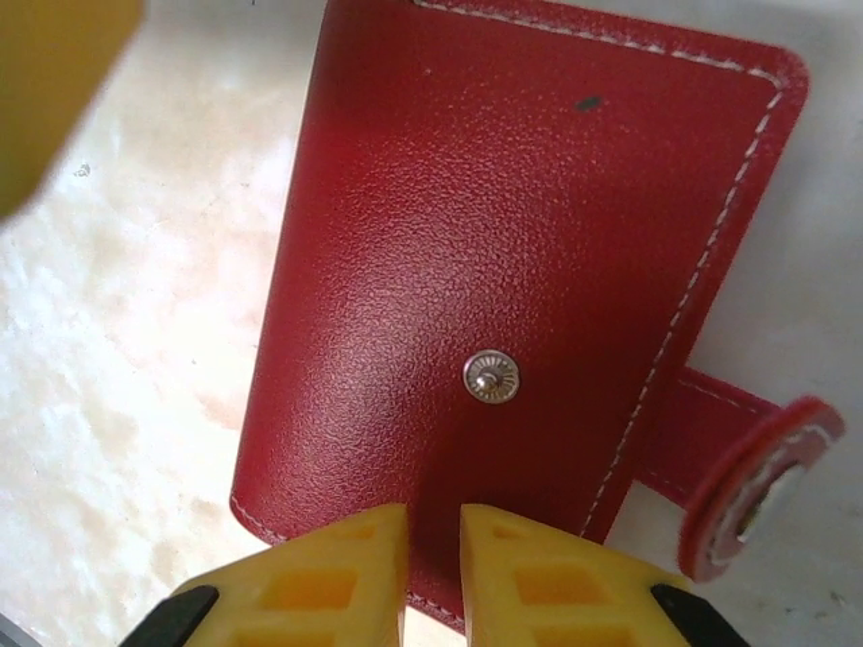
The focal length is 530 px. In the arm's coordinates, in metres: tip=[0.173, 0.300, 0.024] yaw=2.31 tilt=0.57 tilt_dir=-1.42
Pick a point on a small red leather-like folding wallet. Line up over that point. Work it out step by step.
Small red leather-like folding wallet: pixel (531, 178)
Spot straight below the gripper: (436, 528)
Gap right in the image ≈ 0.016 m
Gap up in the image ≈ 0.059 m
Image right, in the arm's axes = (cos(yaw), sin(yaw)) = (cos(2.31), sin(2.31)) = (-0.674, 0.739)
Image up, in the arm's axes = (-sin(yaw), cos(yaw)) = (-0.739, -0.674)
Move = gap right × image right + gap up × image up = 0.016 × (-0.674, 0.739) + 0.059 × (-0.739, -0.674) = (-0.054, -0.028) m
Target = tip + move = (0.173, 0.300) + (-0.054, -0.028) = (0.119, 0.272) m
Distance to move = √((-0.054)² + (-0.028)²) = 0.061 m
Already lined up (within 0.02 m)? 0.061 ≥ 0.02, so no
